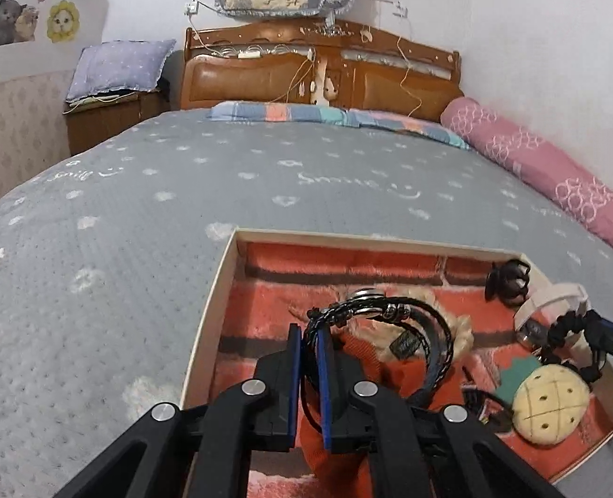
Looking through the camera, the cream scrunchie at (464, 333) is about 16.4 cm away.
Between the grey bed at (98, 244) and the white watch strap at (553, 296), the one that lies farther from the camera is the grey bed.
A string stretched from the grey bed at (98, 244) to the orange scrunchie at (337, 460) would measure 32.1 cm.
The camera depth at the orange scrunchie at (337, 460) is 9.7 cm.
The distance from the camera to the point at (306, 267) exceeds that to the tray at (215, 300) by 8.1 cm.
Relative to the camera, the point at (384, 119) sits at a depth of 130.9 cm.
Along the camera's viewing axis, the point at (147, 60) is 121.6 cm out.
The point at (354, 99) and the point at (147, 384) differ in depth, and the closer of them is the point at (147, 384).
